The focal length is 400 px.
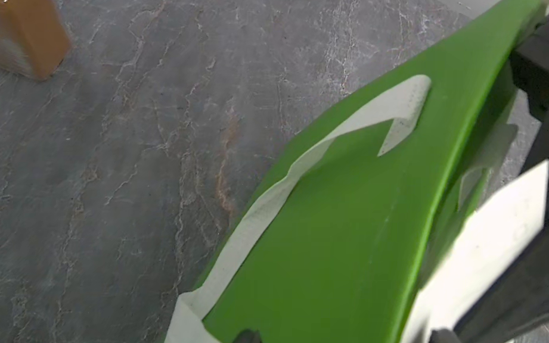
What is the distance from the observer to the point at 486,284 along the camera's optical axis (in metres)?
0.11

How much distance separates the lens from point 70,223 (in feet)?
1.03

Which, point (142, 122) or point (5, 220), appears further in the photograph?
point (142, 122)

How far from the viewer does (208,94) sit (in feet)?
1.21

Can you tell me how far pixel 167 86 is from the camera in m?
0.37

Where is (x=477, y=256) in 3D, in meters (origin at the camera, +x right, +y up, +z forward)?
(0.054, -0.021, 0.100)

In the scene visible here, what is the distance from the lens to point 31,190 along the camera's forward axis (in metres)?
0.32

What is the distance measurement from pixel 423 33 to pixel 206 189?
30.2 centimetres

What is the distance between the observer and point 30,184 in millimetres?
321

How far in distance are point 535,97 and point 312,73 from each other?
280 millimetres

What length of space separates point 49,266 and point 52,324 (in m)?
0.04

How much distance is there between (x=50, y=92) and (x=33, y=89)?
0.01 metres

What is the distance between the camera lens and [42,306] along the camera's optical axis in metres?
0.29

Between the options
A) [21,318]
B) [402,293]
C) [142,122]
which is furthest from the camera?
[142,122]

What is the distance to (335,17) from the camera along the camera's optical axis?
16.81 inches

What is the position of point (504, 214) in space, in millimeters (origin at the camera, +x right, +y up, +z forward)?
(59, -10, 96)

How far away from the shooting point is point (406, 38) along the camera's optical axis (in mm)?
434

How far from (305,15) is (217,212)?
0.726 feet

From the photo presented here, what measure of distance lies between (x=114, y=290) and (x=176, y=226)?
0.05m

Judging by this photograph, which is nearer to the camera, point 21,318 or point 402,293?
point 402,293

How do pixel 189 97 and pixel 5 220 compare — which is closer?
pixel 5 220

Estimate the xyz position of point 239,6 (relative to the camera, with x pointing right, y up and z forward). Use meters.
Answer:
(-0.034, 0.161, 0.411)

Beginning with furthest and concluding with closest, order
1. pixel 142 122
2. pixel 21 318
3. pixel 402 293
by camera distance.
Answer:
pixel 142 122, pixel 21 318, pixel 402 293
